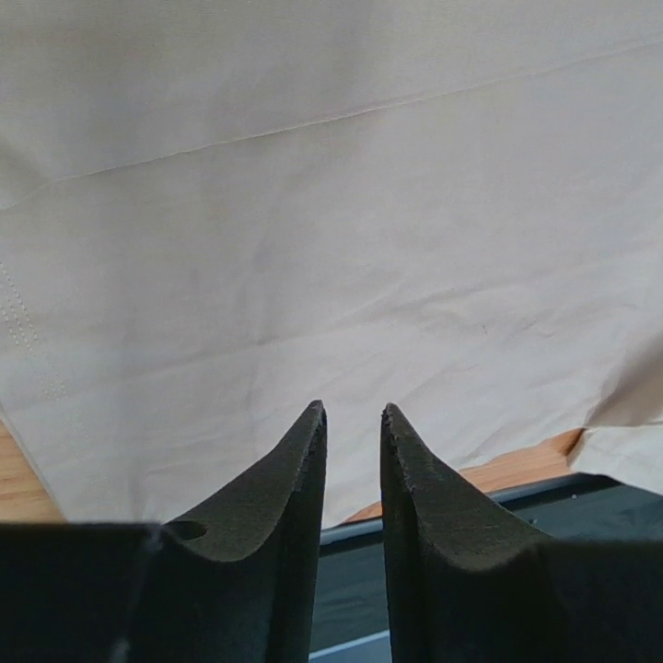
Looking down the gripper's axis, how far ahead of the tips is the beige cloth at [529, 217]?
[A] 2.8 inches [B] 5.8 inches
Answer: B
How far left/right must the TCP travel to sit in line with the beige cloth?
[A] 3.3 inches to the right [B] 3.3 inches to the left
Answer: A
